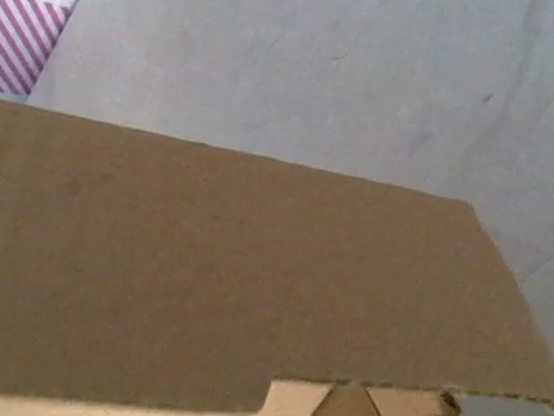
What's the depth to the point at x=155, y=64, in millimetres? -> About 404 millimetres
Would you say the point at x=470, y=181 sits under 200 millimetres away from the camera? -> No
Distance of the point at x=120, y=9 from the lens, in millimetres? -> About 424 millimetres
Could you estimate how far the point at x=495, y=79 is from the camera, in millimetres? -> About 269 millimetres
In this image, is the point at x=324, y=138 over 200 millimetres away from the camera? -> Yes
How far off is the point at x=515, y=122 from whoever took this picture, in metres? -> About 0.264 metres
